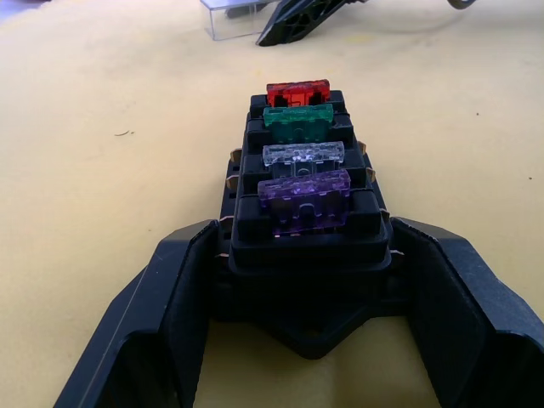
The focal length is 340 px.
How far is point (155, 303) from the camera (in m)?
0.060
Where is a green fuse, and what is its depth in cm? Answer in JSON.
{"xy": [297, 123], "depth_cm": 10.5}
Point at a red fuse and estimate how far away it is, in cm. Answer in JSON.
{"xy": [308, 93], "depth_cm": 12.2}
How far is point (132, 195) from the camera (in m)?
0.131
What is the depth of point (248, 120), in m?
0.117
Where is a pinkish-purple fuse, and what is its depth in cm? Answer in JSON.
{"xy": [310, 201], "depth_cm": 7.5}
